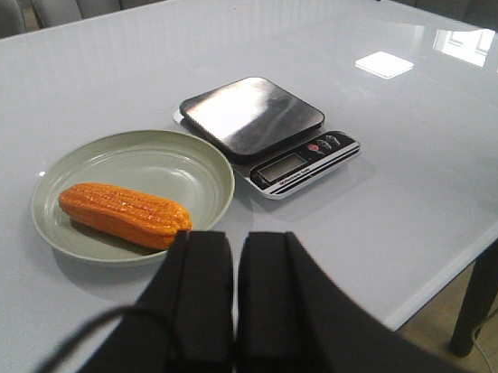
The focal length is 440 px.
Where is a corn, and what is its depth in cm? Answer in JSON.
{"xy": [148, 219], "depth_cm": 38.8}
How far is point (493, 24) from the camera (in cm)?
100.2
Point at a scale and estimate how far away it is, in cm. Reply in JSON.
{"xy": [273, 138], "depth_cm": 49.3}
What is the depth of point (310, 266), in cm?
9.4
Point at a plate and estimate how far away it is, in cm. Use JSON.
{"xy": [168, 164], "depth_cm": 50.4}
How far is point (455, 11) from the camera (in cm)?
105.9
